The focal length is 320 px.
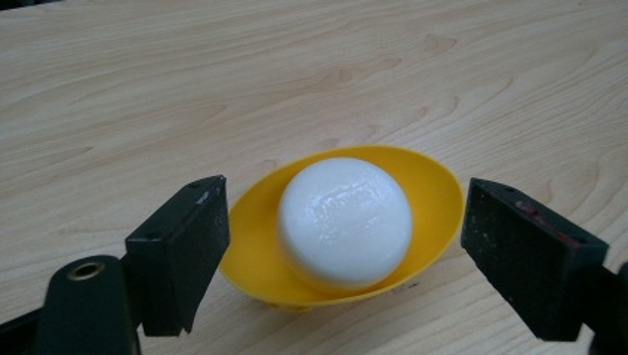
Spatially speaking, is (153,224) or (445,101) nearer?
(153,224)

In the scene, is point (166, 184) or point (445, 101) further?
point (445, 101)

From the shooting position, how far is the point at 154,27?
0.288 meters

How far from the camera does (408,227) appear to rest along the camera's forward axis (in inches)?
5.86

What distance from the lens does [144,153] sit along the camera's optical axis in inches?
8.93

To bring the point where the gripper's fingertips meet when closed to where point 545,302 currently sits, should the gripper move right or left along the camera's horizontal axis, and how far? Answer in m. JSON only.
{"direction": "right", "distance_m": 0.040}

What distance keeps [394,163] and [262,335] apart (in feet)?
0.396

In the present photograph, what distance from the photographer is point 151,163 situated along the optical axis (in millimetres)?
223

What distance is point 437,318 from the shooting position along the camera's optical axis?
189 mm

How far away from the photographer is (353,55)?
290 mm

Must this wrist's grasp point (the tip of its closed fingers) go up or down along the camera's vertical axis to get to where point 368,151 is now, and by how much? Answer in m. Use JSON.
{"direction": "up", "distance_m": 0.022}

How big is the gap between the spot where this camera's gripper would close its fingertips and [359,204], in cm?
3.9

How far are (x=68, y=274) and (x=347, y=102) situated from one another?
9.02 inches

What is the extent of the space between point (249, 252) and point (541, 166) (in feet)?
0.755

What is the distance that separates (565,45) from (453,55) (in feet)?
0.409

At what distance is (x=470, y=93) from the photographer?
0.911 ft

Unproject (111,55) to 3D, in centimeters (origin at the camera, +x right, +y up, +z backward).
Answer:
(-17.0, 10.3, -26.8)

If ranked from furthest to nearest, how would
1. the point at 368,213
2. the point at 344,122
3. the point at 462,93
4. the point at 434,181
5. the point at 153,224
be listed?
the point at 462,93
the point at 344,122
the point at 434,181
the point at 368,213
the point at 153,224

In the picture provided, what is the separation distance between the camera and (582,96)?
28.7cm

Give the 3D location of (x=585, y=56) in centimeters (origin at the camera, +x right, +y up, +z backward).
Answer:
(26.8, 11.9, -31.5)

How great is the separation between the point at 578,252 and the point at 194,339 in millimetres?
178

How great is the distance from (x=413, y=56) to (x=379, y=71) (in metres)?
0.040

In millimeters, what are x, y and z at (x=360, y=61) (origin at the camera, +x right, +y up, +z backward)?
(41, 104, -287)

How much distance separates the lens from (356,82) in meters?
0.275

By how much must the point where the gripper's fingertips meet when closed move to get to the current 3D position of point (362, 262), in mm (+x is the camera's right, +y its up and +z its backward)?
(11, -29, -25)

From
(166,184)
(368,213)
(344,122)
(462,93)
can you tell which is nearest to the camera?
(368,213)

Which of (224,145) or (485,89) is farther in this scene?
(485,89)
